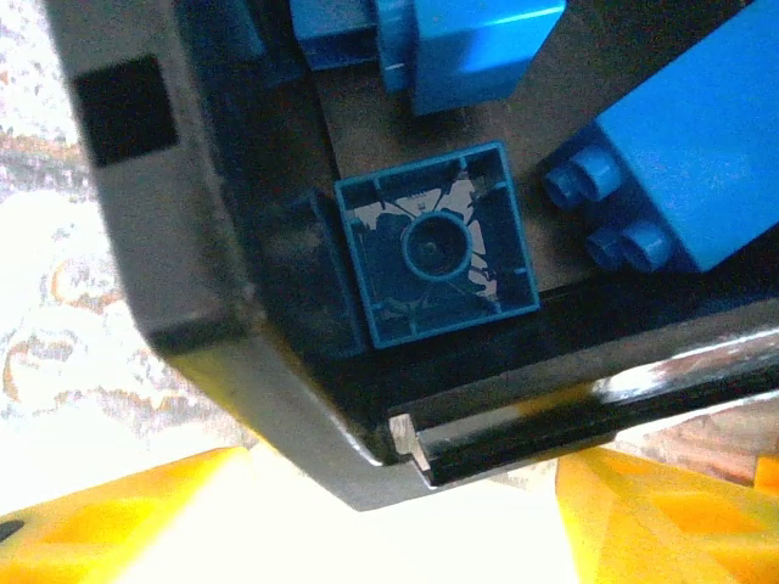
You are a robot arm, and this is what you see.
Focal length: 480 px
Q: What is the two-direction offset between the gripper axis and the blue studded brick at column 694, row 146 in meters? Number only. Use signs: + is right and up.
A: 0.05, 0.06
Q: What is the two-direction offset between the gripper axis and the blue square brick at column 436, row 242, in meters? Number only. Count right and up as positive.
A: 0.01, 0.04
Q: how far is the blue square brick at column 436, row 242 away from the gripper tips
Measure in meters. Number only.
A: 0.05
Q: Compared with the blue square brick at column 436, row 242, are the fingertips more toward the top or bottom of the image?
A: bottom
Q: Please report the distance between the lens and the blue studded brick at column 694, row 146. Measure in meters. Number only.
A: 0.08
